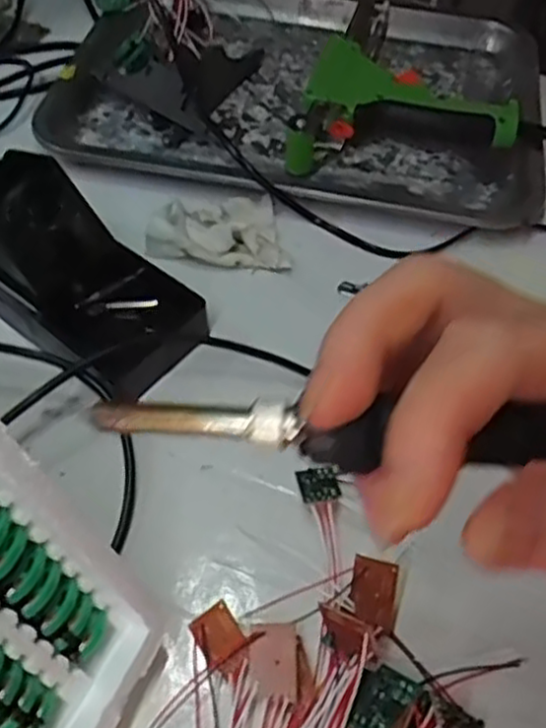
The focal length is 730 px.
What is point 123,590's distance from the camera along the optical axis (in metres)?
0.28

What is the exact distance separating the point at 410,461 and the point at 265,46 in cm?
51.7

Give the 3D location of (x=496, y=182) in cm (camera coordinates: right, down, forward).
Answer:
(15.1, -12.3, 49.5)

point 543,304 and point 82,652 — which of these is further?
point 82,652

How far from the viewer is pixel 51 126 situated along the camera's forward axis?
0.49 meters

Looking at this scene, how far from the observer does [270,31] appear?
0.59 metres

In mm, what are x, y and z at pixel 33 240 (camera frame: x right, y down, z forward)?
(-120, -62, 362)

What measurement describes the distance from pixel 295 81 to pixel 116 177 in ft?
0.59

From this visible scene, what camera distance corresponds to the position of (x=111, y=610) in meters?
0.29

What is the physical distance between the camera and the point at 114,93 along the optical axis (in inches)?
20.80

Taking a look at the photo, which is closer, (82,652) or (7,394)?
(82,652)

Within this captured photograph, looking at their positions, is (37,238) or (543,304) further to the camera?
(37,238)

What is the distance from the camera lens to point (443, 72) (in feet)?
1.87

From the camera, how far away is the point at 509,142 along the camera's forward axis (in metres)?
0.49

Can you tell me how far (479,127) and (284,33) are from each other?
203 mm

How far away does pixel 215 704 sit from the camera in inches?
11.68

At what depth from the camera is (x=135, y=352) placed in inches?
14.69

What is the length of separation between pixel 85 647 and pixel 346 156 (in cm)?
36.4

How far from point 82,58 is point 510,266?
0.34 meters

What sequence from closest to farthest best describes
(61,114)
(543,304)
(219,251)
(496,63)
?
(543,304) → (219,251) → (61,114) → (496,63)

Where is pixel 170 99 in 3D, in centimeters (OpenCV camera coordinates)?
(-7.1, -18.3, 49.7)

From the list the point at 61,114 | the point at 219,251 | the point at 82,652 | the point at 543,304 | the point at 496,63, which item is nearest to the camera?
the point at 543,304

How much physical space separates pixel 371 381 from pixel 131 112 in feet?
1.38
